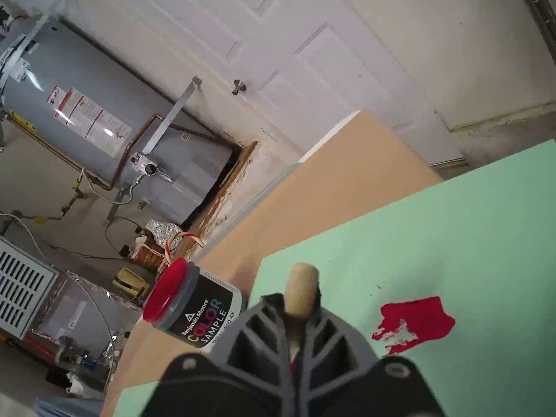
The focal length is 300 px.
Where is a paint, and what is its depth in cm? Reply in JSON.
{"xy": [409, 324], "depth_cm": 15.3}
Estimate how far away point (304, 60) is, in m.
1.136
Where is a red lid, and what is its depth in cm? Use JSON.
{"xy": [166, 290], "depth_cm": 27.0}
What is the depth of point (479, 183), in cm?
17.1
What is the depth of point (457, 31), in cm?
73.2
